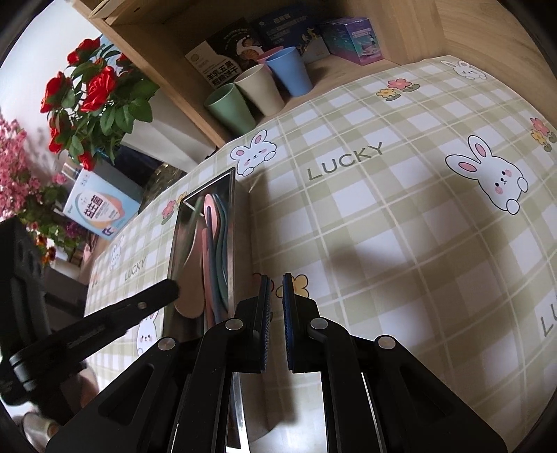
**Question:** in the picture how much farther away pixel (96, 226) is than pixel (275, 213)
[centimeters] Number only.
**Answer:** 34.2

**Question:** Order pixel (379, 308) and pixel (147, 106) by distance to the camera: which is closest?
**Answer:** pixel (379, 308)

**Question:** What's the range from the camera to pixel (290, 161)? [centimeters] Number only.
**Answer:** 26.4

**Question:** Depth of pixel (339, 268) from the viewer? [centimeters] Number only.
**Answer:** 17.0

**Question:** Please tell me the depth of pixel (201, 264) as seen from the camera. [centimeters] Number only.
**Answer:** 22.9

